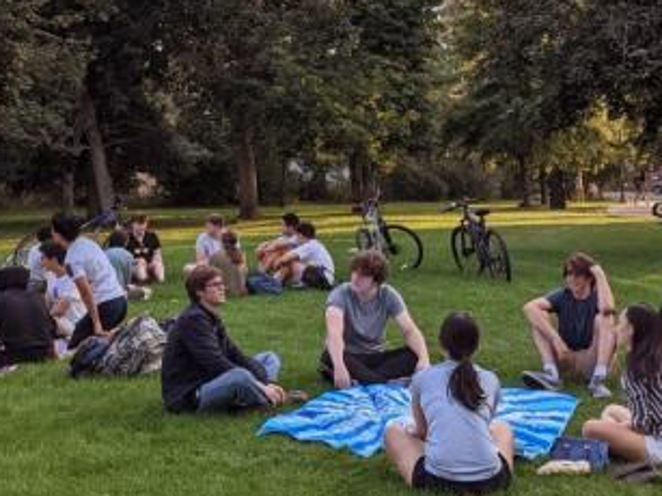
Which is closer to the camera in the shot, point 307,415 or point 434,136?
point 307,415

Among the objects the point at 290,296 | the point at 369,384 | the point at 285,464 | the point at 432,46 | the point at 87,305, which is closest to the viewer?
the point at 285,464

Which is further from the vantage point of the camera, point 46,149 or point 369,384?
point 46,149

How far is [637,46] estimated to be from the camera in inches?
711

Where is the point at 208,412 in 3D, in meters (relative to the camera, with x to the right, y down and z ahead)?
(-0.82, 1.10, 7.50)

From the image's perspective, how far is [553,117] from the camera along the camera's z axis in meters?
20.5

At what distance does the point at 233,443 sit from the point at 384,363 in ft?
6.62

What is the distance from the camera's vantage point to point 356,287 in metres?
8.51

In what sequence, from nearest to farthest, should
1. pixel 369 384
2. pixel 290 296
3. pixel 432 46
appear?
pixel 369 384 → pixel 290 296 → pixel 432 46

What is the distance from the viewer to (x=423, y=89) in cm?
3944

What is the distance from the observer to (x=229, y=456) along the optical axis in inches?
256

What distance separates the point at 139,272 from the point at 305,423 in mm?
9320

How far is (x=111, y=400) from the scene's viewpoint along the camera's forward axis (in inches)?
317

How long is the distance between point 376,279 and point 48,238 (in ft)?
16.5

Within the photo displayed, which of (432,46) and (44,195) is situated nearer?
(432,46)

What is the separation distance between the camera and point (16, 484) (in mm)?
5939

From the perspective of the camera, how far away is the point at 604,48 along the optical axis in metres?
18.5

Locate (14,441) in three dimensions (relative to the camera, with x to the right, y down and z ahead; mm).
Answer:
(-1956, 1191, 6922)

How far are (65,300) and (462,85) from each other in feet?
134

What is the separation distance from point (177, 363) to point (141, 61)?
2716 centimetres

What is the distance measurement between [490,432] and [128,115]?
31689 mm

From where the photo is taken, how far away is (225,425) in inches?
284

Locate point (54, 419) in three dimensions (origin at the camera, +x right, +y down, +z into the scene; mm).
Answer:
(-1826, 1134, 7431)
